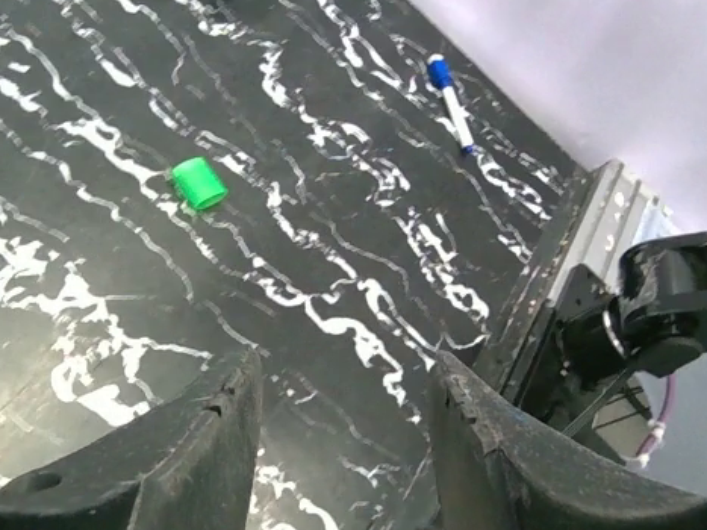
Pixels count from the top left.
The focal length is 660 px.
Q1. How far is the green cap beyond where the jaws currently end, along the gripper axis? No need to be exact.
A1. 25 centimetres.

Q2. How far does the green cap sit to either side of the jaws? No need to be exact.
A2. Left 10 centimetres.

